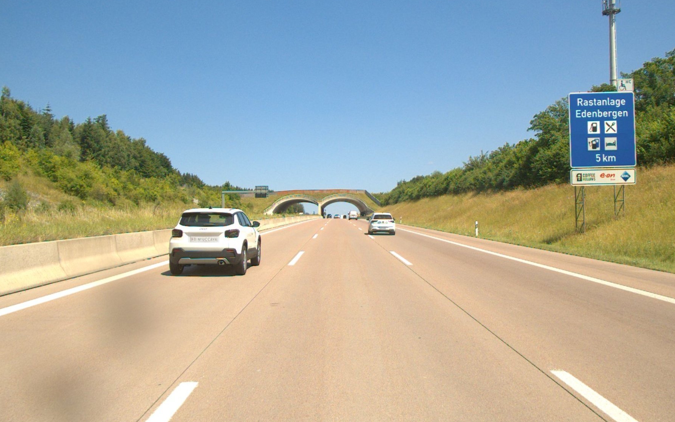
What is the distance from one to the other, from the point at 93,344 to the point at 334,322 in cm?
308

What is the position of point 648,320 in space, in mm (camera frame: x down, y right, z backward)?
(1503, 4470, -8714)

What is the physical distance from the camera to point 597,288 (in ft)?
40.8

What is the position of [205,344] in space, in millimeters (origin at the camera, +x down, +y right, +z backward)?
(1473, -1525, -7152)

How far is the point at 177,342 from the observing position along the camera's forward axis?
23.7ft

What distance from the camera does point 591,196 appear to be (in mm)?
36222

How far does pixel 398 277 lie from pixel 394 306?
14.6 feet

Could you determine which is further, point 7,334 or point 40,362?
point 7,334

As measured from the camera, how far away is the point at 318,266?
55.4 feet

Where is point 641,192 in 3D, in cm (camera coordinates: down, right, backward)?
(-91, 1609, -3213)

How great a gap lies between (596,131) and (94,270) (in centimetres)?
2501

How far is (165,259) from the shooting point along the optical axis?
12.1 m

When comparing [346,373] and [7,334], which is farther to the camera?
[7,334]

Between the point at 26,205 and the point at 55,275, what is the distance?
201ft

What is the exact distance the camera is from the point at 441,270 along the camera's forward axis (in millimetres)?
16075

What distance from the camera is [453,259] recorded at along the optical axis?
1996 centimetres

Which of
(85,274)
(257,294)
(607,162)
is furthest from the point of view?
(607,162)

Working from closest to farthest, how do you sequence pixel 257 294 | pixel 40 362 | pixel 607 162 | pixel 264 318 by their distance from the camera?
pixel 40 362, pixel 264 318, pixel 257 294, pixel 607 162

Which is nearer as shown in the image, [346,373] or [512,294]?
[346,373]

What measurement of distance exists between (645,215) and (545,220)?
1142 cm

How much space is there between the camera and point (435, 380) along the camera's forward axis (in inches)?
225

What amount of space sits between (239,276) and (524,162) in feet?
173

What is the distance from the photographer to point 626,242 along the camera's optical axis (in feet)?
81.4
